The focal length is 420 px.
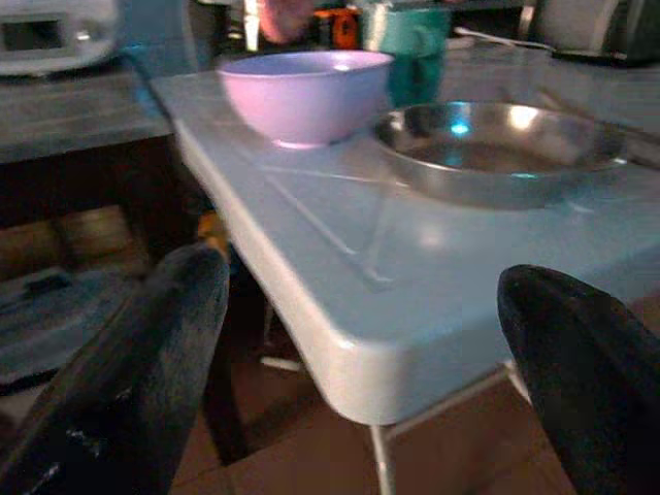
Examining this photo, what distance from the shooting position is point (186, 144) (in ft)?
1.44

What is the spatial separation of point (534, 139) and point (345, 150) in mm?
143

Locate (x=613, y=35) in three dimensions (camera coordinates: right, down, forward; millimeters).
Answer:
(508, -385, 754)

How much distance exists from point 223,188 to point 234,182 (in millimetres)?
13

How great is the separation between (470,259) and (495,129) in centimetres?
16.9

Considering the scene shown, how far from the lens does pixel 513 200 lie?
0.782 ft

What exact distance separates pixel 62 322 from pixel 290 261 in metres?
0.83

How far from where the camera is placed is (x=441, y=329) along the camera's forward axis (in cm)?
16.3

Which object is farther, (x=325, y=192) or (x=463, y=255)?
(x=325, y=192)

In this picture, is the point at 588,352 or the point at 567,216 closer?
the point at 588,352

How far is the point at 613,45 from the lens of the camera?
748mm

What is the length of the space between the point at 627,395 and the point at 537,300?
27 millimetres

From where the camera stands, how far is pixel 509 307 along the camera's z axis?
9.6 centimetres

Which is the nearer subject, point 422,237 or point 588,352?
point 588,352

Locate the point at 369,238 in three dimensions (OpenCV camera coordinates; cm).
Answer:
(1.9, -0.5, 22.5)

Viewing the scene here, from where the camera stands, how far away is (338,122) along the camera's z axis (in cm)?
32.5

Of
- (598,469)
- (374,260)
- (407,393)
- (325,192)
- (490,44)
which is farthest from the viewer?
(490,44)

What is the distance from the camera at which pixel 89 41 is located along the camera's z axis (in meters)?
0.69

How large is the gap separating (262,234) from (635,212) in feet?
0.69

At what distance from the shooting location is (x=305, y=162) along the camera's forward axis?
1.069 feet

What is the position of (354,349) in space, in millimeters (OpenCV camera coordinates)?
(8, 40, 166)

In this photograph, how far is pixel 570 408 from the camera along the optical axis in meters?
0.07

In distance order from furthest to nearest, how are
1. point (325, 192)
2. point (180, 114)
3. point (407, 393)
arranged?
point (180, 114) → point (325, 192) → point (407, 393)
